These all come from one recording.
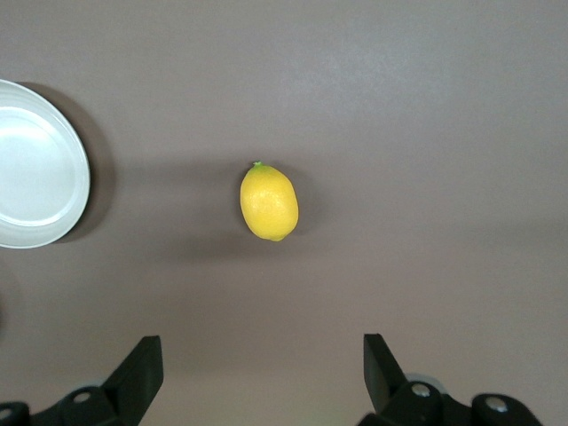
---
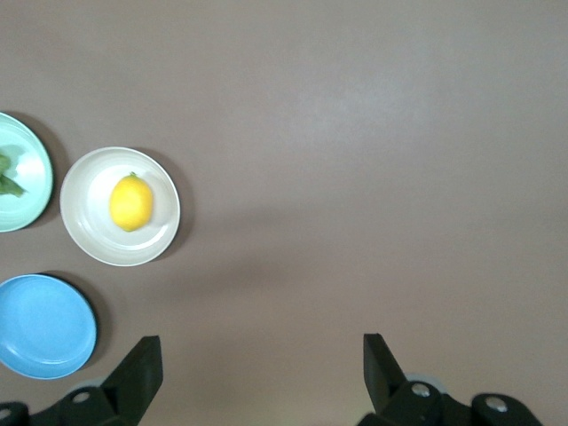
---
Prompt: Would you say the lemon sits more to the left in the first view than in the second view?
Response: no

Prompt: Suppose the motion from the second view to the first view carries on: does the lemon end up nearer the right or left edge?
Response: right

